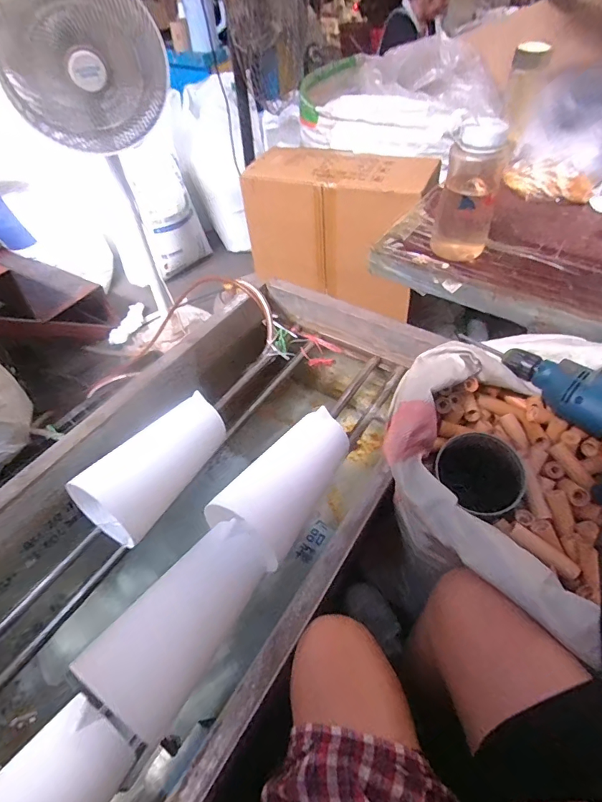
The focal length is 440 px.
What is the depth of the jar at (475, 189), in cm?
73.9
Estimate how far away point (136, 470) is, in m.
0.646
